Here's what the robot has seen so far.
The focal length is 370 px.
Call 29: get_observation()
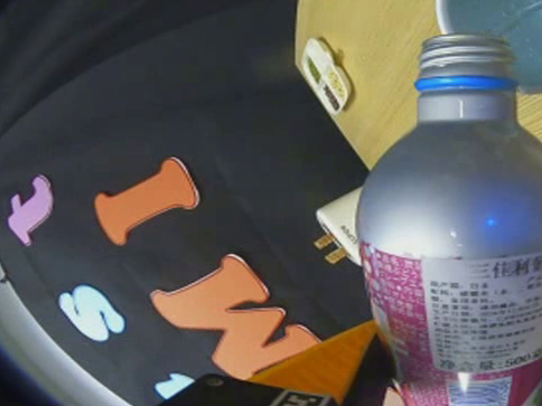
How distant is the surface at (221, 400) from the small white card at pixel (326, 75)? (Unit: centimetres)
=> ~48.7 cm
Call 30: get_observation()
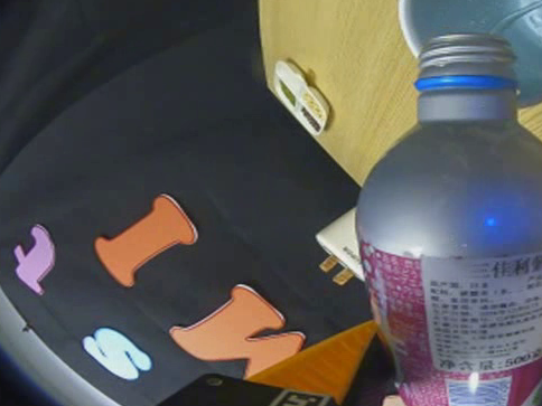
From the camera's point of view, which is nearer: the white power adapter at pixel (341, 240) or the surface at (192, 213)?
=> the white power adapter at pixel (341, 240)
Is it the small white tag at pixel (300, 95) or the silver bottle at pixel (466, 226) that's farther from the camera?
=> the small white tag
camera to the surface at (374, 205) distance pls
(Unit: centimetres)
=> ~8.9 cm
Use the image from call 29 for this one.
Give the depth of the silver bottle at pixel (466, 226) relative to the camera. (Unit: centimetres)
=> ~7.0 cm
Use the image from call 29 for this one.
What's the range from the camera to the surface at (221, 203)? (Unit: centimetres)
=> ~74.2 cm
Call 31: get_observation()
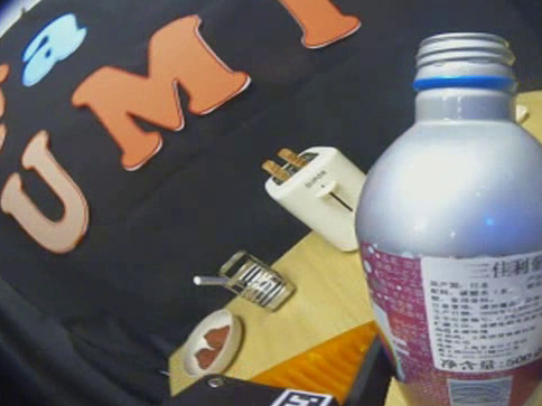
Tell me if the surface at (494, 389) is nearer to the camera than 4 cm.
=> no
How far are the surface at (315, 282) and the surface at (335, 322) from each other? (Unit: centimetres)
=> ~12.2 cm
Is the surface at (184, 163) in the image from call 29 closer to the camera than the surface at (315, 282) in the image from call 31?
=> no
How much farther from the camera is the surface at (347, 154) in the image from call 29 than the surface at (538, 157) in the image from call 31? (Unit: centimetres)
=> 65.8 cm
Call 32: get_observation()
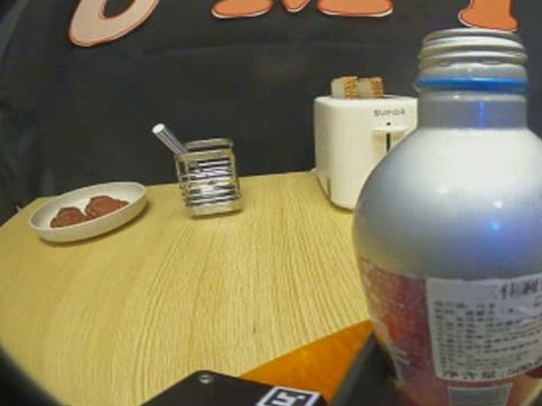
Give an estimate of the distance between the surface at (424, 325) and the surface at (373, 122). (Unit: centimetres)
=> ~31.9 cm
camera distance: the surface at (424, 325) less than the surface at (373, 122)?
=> yes
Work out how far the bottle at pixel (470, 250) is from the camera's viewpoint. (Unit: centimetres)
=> ~6.9 cm
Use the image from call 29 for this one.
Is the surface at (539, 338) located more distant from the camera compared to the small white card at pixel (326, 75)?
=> no
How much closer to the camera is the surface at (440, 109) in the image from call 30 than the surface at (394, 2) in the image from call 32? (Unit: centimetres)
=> 44.3 cm
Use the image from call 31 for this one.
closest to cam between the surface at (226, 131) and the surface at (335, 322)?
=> the surface at (335, 322)
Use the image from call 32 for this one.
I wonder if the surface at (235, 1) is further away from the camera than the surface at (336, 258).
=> yes
